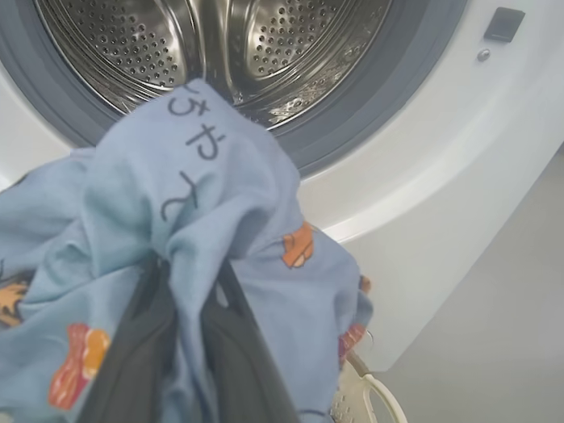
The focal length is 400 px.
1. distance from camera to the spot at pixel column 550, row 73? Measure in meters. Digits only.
0.310
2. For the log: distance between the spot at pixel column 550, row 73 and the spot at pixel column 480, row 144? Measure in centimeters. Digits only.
6.5
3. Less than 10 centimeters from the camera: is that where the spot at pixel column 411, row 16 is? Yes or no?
No.
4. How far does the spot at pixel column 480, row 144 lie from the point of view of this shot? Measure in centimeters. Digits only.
34.3
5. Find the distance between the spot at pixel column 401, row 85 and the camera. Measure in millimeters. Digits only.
310
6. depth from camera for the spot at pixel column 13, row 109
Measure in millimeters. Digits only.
251
